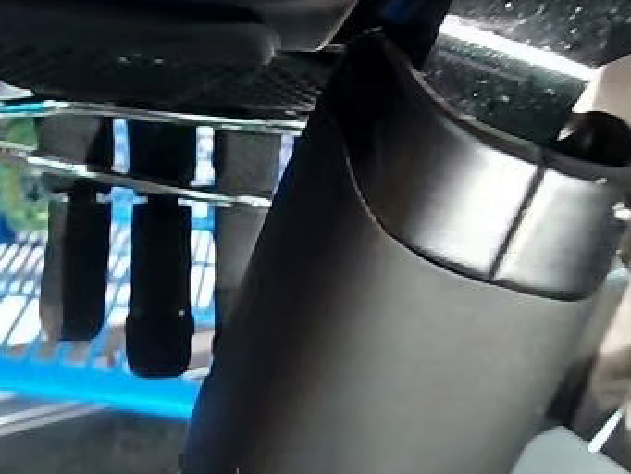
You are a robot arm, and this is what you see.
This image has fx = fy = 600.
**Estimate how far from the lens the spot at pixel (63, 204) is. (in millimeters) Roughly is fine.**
165 millimetres

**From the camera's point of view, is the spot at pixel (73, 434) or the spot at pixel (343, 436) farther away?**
the spot at pixel (73, 434)

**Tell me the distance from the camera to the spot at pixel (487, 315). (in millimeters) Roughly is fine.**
66 millimetres

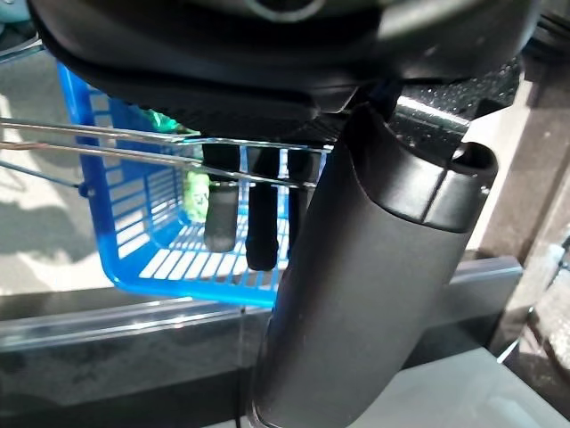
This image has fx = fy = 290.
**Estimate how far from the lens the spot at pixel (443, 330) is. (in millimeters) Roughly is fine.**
788 millimetres

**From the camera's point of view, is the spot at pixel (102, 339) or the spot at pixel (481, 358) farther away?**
the spot at pixel (481, 358)

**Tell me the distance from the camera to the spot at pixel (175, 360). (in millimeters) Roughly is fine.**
541 millimetres

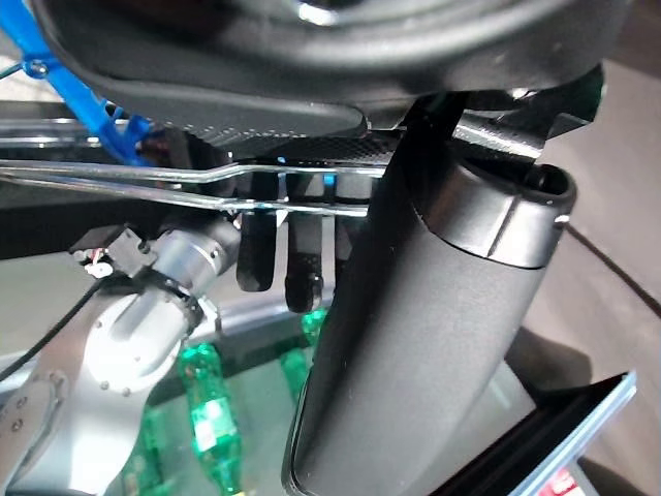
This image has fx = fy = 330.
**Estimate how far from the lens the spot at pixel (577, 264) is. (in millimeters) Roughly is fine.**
990 millimetres

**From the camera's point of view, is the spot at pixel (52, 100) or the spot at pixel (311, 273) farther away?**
the spot at pixel (52, 100)

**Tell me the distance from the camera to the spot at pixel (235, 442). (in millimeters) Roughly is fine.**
483 millimetres

